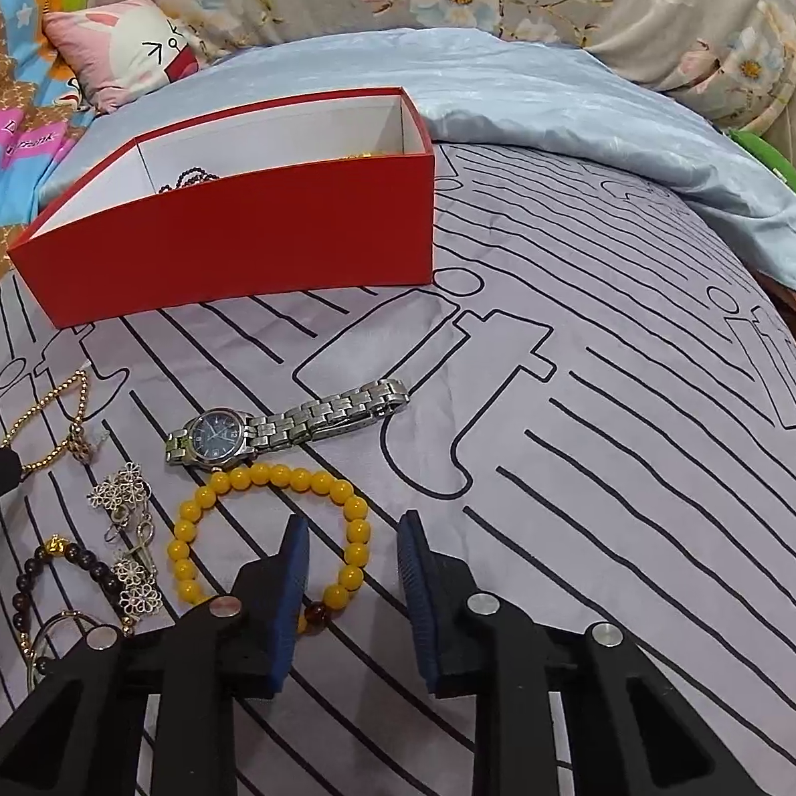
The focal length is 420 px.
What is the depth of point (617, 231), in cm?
20.9
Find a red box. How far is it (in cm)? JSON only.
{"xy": [298, 213], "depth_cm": 15.4}
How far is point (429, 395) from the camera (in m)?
0.152
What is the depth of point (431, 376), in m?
0.156
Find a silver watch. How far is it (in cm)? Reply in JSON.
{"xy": [220, 439], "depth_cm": 14.4}
